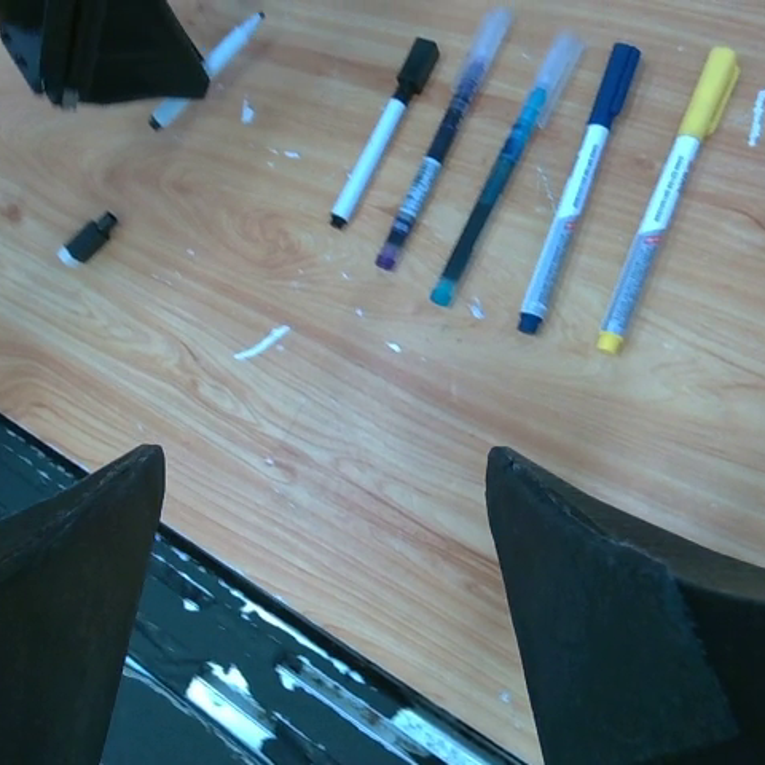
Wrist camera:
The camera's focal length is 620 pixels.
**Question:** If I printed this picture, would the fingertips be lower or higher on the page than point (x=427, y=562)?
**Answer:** Higher

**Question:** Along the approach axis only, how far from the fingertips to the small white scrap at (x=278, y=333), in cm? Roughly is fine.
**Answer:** 15 cm

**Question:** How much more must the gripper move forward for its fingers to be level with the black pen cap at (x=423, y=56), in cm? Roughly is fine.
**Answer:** 24 cm

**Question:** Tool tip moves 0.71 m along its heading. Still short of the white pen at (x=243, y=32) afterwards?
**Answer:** No

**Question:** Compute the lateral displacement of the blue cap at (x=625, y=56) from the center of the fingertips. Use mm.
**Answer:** 141 mm right

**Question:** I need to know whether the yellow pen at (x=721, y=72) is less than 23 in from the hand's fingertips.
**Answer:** Yes

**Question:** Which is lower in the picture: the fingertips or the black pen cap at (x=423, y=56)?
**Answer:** The fingertips

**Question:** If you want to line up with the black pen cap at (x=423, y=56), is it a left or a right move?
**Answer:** Right

